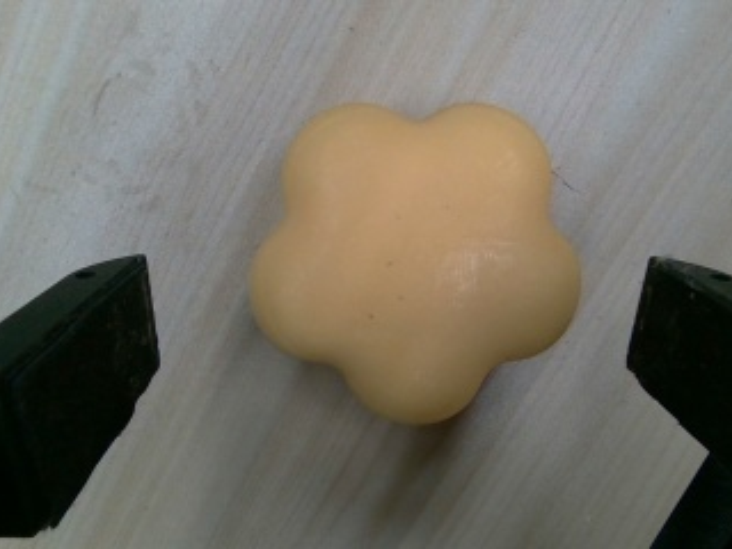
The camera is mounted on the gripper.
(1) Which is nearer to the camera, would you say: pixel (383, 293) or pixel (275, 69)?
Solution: Pixel (383, 293)
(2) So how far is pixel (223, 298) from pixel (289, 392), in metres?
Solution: 0.029 m
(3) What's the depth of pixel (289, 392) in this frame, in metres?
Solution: 0.125 m
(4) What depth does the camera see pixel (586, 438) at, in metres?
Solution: 0.127 m
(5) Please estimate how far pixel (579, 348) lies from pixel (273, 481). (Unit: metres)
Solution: 0.085 m
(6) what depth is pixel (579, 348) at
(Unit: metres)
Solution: 0.124 m
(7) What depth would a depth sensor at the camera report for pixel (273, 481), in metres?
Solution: 0.128 m
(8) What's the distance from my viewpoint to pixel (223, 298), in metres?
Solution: 0.122 m
